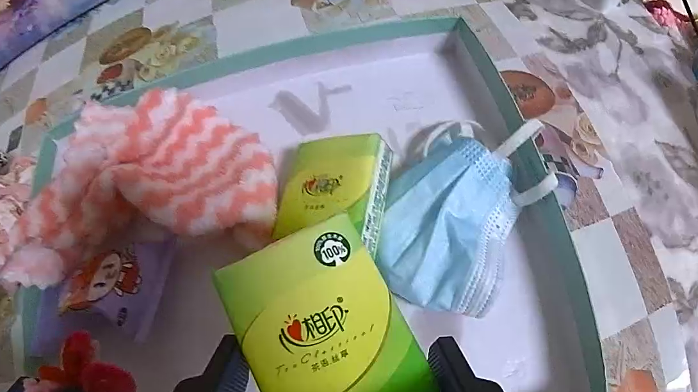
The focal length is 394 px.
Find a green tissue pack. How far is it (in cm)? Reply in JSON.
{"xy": [326, 338], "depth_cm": 10.6}
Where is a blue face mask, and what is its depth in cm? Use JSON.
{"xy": [448, 225], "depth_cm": 17.2}
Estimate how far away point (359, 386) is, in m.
0.101
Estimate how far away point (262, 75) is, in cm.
22.9
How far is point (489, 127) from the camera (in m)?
0.206
